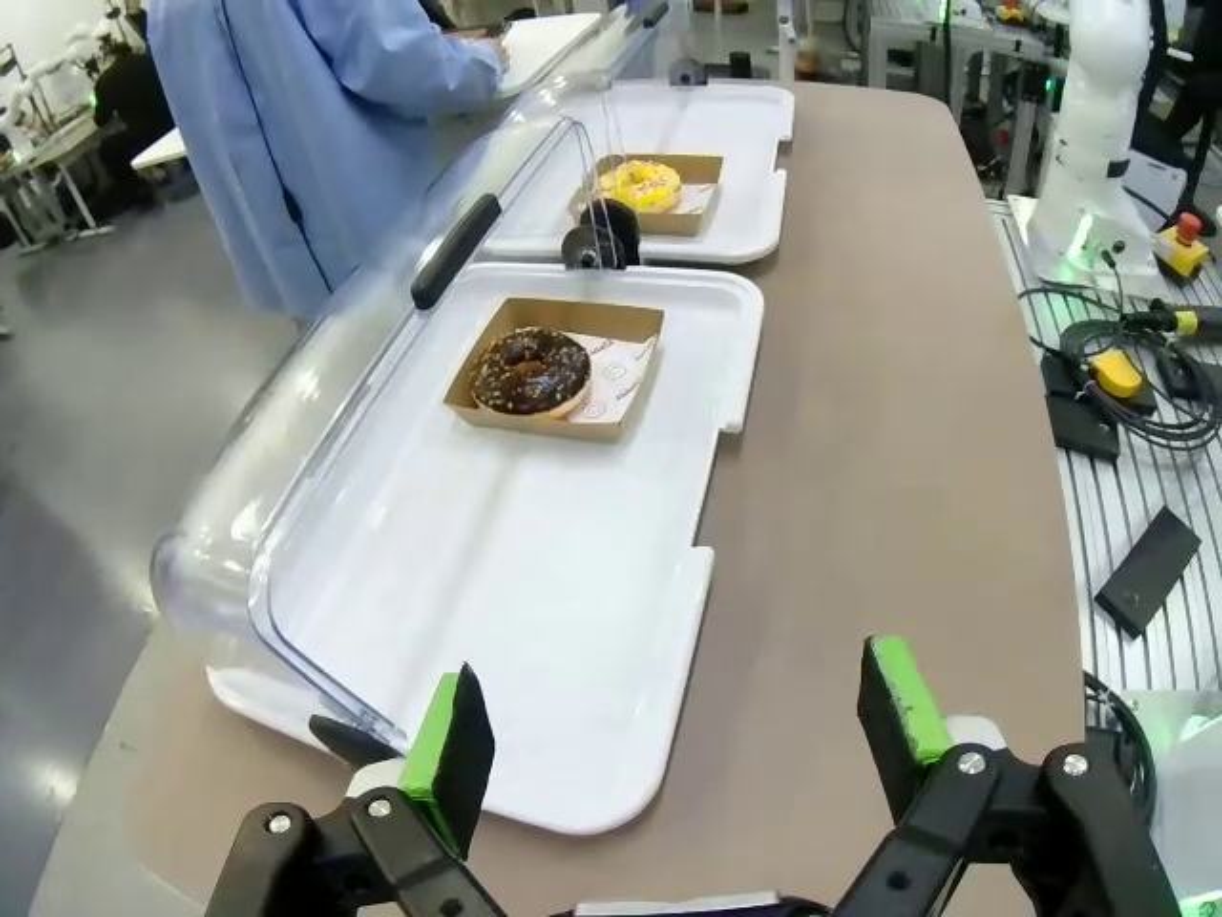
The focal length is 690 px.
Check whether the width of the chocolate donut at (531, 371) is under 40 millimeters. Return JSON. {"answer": false}
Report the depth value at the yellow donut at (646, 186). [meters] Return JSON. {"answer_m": 0.676}
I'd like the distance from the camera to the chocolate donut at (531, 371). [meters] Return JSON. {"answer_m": 0.516}
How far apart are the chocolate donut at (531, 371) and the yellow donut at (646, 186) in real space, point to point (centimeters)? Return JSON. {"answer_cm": 28.7}
